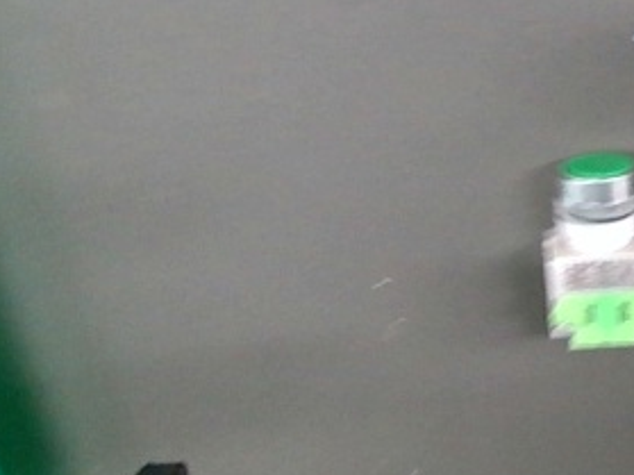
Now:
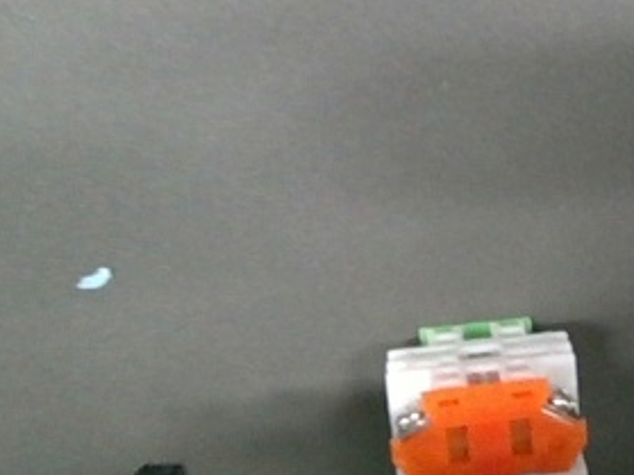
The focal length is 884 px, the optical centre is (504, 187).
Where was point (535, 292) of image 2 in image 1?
out of view
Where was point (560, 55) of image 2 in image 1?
out of view
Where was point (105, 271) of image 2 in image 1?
out of view
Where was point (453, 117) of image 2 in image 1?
out of view
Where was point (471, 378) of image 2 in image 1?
out of view
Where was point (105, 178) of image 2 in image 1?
out of view
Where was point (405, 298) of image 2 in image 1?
out of view
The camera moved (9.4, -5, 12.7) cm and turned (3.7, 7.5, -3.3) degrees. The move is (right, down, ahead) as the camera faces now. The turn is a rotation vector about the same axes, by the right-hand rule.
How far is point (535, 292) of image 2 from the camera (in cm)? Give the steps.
In image 1: out of view, so can't triangulate
Estimated depth ~ 19.0 cm
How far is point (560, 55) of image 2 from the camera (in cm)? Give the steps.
In image 1: out of view, so can't triangulate
Estimated depth ~ 17.7 cm
